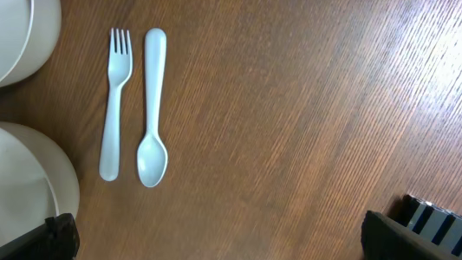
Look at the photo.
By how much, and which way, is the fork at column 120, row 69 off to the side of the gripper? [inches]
I'd say 3.8 inches to the left.
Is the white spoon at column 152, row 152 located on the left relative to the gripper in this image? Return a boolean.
true
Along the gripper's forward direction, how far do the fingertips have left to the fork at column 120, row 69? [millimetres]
Looks like 213 millimetres.
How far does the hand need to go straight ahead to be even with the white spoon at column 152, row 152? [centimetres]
Around 18.5 centimetres to go.
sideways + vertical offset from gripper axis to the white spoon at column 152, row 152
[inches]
You'd move 2.5 inches to the left and 3.0 inches down.
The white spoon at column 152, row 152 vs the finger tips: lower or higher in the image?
The white spoon at column 152, row 152 is higher in the image.
